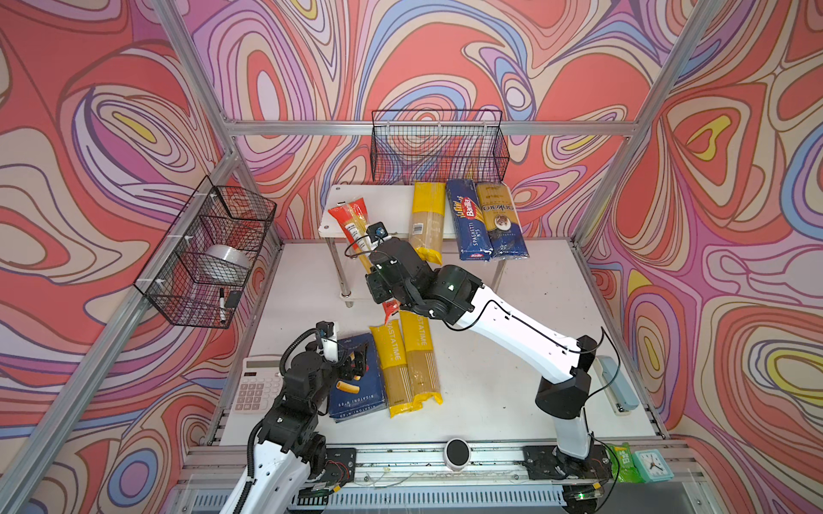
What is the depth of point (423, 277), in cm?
50.6
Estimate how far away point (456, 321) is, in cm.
48.6
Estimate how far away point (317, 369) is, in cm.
58.6
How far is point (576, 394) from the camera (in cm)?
44.7
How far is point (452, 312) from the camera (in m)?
0.474
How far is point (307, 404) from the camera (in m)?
0.582
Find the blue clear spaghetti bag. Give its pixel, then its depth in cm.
(507, 242), 70.6 cm
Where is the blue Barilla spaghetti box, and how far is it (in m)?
(475, 243), 0.691 m
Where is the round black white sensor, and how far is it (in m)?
(457, 451), 0.724 m
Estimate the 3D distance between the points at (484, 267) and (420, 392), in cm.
49.5
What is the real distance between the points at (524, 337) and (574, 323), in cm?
65.1
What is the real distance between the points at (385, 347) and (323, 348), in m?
0.292
